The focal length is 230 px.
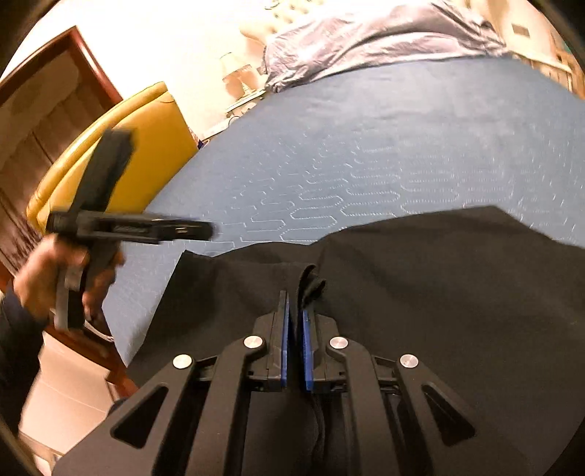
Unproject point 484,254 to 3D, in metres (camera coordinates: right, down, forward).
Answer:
(0.144, 0.009, 0.126)

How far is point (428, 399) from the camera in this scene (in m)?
0.051

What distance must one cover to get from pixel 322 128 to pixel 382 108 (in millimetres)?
145

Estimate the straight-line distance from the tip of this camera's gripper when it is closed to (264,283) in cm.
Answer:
6.9

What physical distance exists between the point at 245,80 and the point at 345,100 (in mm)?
1680

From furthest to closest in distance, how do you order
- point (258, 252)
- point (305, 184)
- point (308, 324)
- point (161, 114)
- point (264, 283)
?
point (161, 114) > point (305, 184) > point (258, 252) > point (264, 283) > point (308, 324)

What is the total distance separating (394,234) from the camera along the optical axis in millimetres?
177

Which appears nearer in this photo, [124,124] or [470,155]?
[470,155]

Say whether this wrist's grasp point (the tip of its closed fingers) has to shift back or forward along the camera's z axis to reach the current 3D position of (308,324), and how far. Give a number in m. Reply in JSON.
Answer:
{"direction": "back", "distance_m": 0.034}

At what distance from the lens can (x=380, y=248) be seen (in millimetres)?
175

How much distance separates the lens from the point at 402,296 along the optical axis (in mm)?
143

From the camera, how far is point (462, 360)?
0.094m

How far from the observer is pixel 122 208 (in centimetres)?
70.8

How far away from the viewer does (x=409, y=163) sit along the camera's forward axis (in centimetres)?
25.6

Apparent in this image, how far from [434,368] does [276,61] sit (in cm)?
158.0

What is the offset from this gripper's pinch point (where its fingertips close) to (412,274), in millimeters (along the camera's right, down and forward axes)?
(85, -13, 18)

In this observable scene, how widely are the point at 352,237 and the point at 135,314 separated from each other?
1.248 feet

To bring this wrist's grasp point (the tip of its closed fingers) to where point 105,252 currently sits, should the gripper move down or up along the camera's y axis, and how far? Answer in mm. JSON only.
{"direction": "up", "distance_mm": 26}

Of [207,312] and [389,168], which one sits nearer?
[207,312]

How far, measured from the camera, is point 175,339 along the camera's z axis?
0.682 ft

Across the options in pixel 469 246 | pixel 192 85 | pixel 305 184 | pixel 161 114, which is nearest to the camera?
pixel 469 246

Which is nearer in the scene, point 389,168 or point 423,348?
point 423,348

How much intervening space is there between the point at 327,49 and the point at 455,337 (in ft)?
4.321

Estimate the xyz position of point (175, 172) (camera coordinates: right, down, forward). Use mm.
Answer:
(-552, -323, 908)

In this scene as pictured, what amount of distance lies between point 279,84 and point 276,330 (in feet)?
4.911

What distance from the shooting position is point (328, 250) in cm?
19.6

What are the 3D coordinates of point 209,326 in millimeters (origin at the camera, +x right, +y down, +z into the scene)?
(-84, 83, 200)
